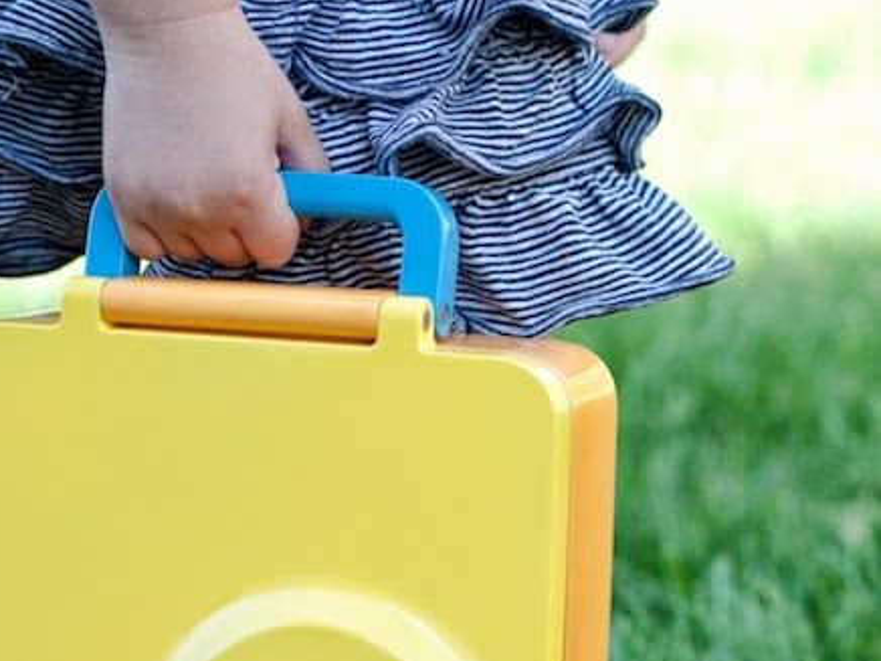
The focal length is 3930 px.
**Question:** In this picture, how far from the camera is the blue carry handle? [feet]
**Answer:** 4.1 feet

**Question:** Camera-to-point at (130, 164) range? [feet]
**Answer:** 4.1 feet

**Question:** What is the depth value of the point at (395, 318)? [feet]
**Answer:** 4.0 feet

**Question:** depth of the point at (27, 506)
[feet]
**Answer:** 4.2 feet

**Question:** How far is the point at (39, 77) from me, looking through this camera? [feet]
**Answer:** 4.4 feet

